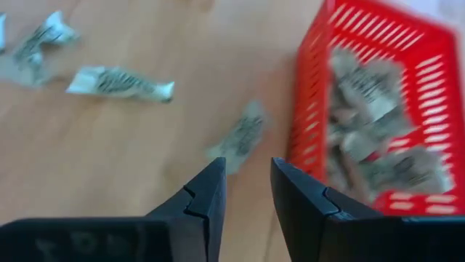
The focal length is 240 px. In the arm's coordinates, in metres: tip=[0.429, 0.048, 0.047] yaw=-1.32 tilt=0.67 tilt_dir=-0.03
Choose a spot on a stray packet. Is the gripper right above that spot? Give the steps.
Stray packet: pixel (238, 138)
Where the gripper would land: (229, 179)
Gap right in the image ≈ 0.004 m
Gap up in the image ≈ 0.027 m
Image right, in the arm's axes = (cos(yaw), sin(yaw)) = (cos(-1.32), sin(-1.32)) = (0.248, -0.969)
Image up, in the arm's axes = (-sin(yaw), cos(yaw)) = (0.969, 0.248)
Move = gap right × image right + gap up × image up = 0.004 × (0.248, -0.969) + 0.027 × (0.969, 0.248) = (0.027, 0.003) m
Target = tip + move = (0.429, 0.048) + (0.027, 0.003) = (0.456, 0.051) m
Distance to move = √(0.027² + 0.003²) = 0.027 m
Lined up (within 0.02 m)? 0.027 ≥ 0.02, so no
